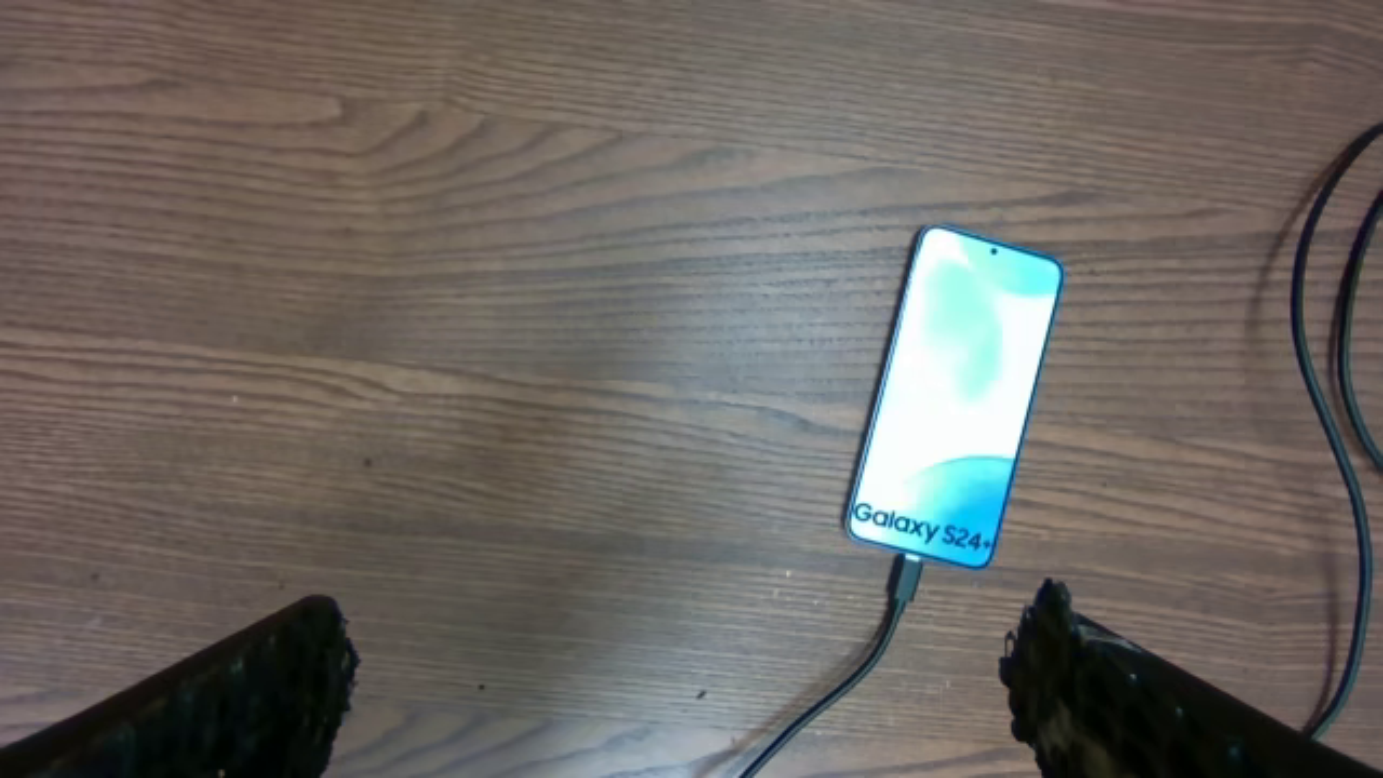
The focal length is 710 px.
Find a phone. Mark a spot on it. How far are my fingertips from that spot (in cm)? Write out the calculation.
Where the fingertips would meet: at (686, 638), depth ≈ 9.5 cm
Phone: at (982, 290), depth ≈ 34.0 cm
Ahead = object depth − fingertip depth = 34.0 − 9.5 = 24.5 cm
Right of the fingertips ≈ 14.1 cm
Down from the fingertips ≈ -8.2 cm
Distance = √(ahead² + right² + down²) = √(24.5² + 14.1² + (-8.2)²) = 29.4 cm
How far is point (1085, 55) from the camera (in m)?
0.354
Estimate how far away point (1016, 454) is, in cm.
34.1
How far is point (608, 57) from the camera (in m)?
0.337
